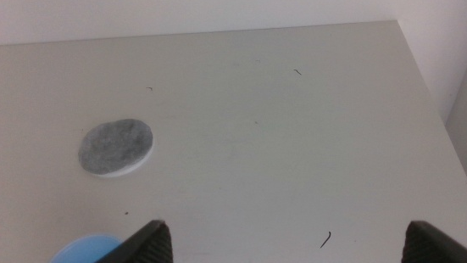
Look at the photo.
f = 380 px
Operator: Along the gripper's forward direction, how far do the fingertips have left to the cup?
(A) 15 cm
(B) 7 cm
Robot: A
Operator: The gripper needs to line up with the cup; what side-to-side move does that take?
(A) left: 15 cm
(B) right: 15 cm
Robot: A
